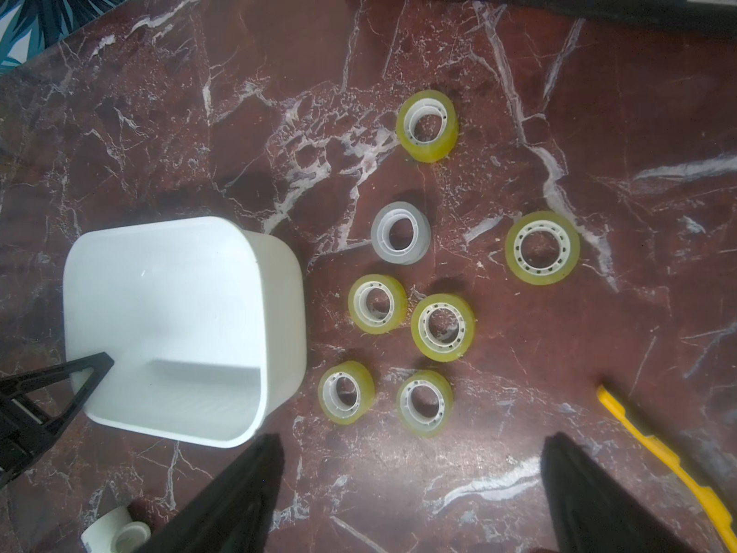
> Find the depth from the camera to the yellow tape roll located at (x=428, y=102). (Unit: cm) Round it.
Looks like 25 cm.
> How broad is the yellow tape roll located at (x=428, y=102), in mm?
Something like 47 mm.
